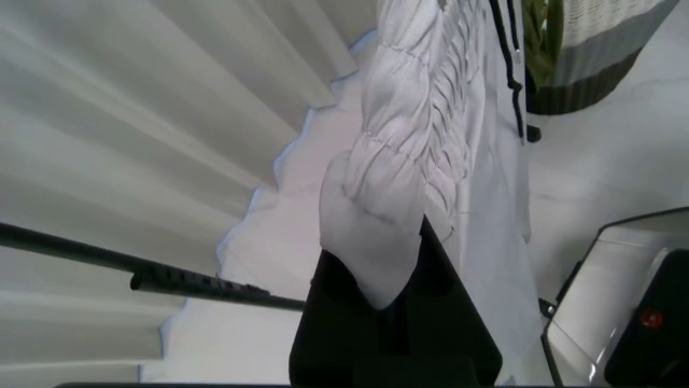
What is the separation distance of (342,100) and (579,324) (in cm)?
106.4

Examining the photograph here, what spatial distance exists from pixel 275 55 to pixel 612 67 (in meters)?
0.955

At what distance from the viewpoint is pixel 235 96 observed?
116.0 centimetres

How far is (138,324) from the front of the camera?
1283 millimetres

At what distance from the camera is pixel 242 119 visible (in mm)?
1232

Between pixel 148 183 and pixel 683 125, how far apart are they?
58.08 inches

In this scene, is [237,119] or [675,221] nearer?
[675,221]

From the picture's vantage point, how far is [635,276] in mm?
626

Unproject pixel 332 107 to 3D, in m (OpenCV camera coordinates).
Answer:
(-0.039, -0.357, 1.408)

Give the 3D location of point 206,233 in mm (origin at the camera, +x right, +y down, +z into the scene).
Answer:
(-520, 142, 1341)

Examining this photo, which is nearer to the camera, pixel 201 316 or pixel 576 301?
pixel 576 301

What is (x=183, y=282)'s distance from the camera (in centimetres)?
50.6

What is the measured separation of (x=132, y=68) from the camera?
91.0cm

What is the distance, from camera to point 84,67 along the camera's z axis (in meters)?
0.814

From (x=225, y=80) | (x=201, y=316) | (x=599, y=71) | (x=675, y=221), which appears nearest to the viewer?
(x=675, y=221)

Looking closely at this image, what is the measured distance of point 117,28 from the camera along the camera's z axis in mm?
849

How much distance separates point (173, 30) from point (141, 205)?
53.9 centimetres

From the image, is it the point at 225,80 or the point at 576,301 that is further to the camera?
the point at 225,80

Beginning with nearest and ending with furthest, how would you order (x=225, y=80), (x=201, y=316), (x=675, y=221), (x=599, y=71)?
(x=675, y=221) → (x=599, y=71) → (x=225, y=80) → (x=201, y=316)

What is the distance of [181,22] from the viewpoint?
0.937 meters

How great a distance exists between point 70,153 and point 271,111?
61.8 centimetres

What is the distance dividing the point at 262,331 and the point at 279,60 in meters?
0.920

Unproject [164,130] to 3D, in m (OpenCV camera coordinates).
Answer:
(-0.526, -0.194, 1.033)
